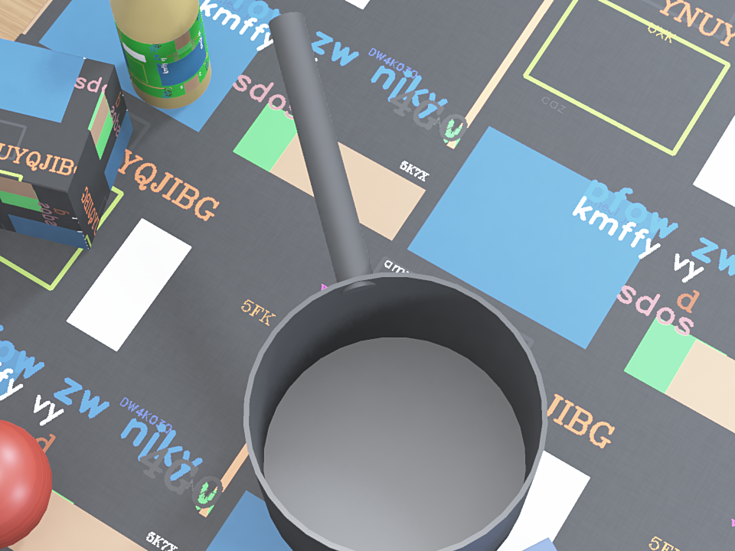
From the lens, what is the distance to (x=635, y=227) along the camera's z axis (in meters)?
1.120

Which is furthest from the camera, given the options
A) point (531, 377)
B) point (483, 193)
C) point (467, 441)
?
point (483, 193)

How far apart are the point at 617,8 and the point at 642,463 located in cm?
32.0

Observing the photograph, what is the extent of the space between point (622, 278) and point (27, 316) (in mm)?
377

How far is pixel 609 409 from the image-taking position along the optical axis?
42.22 inches

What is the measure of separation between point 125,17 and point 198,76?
0.087 meters

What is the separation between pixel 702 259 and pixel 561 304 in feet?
0.316

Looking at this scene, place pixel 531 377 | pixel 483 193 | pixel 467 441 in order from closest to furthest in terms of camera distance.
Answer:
pixel 531 377 < pixel 467 441 < pixel 483 193

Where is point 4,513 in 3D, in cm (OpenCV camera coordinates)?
(-20.6, 13.5, 98.9)

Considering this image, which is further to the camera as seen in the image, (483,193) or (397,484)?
(483,193)

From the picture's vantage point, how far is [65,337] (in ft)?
3.589

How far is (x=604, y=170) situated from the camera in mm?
1136

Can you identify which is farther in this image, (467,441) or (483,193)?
(483,193)

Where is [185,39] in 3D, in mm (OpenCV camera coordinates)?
(-113, -147, 1088)

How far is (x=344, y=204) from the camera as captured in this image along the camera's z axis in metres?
1.015

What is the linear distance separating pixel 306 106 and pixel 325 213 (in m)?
0.065

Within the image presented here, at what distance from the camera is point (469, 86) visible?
3.809ft

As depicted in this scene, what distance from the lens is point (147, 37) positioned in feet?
3.517

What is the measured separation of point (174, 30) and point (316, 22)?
0.140 m

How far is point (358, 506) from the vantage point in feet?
3.431

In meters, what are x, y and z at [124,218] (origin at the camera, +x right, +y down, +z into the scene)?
(-0.157, -0.037, 1.126)

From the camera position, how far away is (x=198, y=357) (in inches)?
42.83
